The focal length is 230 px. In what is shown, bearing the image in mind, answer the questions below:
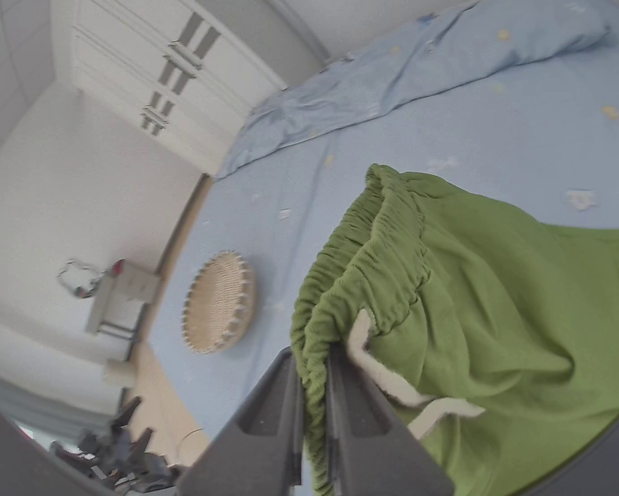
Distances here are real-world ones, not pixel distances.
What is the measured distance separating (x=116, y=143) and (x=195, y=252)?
2.55 m

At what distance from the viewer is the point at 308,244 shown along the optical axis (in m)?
0.50

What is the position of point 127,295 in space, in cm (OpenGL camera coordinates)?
(-233.6, -65.4, -248.9)

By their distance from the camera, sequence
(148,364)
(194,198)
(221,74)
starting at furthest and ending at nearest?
(194,198)
(148,364)
(221,74)

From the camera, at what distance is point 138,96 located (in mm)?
1349

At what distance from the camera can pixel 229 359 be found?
1.687 ft

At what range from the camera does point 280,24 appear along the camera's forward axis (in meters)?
1.05

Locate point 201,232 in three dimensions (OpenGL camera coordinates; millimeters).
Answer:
(-513, 67, -1030)

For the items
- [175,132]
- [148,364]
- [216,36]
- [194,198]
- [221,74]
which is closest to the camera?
[216,36]

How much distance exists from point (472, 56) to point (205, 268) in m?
0.87

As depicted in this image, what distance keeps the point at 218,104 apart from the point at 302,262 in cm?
142.8

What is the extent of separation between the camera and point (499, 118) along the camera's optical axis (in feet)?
1.00

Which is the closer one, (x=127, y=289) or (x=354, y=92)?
(x=354, y=92)

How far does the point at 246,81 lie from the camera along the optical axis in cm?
111.9

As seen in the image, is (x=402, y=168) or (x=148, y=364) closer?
(x=402, y=168)

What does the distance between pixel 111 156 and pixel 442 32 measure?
336.9cm

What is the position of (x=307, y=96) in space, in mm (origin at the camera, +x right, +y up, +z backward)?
(-8, 546, -737)

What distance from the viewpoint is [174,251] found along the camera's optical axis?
3.01 meters

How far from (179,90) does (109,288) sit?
98.25 inches

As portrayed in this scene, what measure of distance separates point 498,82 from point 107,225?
3530mm

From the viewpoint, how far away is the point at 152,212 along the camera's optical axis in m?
2.71

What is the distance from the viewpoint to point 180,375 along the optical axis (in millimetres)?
642

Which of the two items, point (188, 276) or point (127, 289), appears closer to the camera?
point (188, 276)
